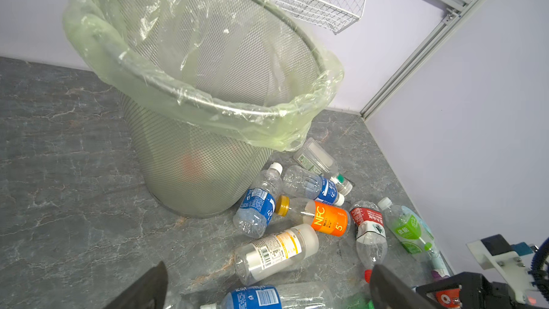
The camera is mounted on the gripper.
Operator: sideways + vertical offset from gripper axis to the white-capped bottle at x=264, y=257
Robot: right: 0.5 centimeters, down: 19.4 centimeters
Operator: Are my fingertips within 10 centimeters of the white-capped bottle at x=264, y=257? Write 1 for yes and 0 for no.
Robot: 0
